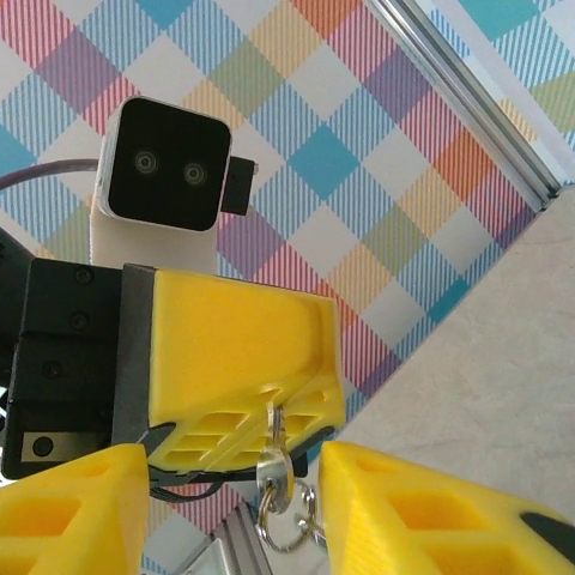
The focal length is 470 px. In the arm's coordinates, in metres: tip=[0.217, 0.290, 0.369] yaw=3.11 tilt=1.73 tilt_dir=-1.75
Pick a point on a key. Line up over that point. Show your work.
Key: pixel (273, 478)
Going straight down, the gripper lands at: (231, 466)
Error right in the picture ≈ 0.002 m
Error up in the picture ≈ 0.004 m
Picture right, in the arm's axes = (cos(yaw), sin(yaw)) = (cos(3.11), sin(3.11)) = (-1.000, 0.032)
Picture up, in the arm's axes = (-sin(yaw), cos(yaw)) = (-0.032, -1.000)
Move = error right × picture right + error up × picture up = 0.002 × (-1.000, 0.032) + 0.004 × (-0.032, -1.000) = (-0.002, -0.004) m
Goal = tip + move = (0.217, 0.290) + (-0.002, -0.004) = (0.215, 0.286) m
Distance to move = √((-0.002)² + (-0.004)²) = 0.004 m
Lined up before the move (within 0.02 m)? 0.004 < 0.02, so yes
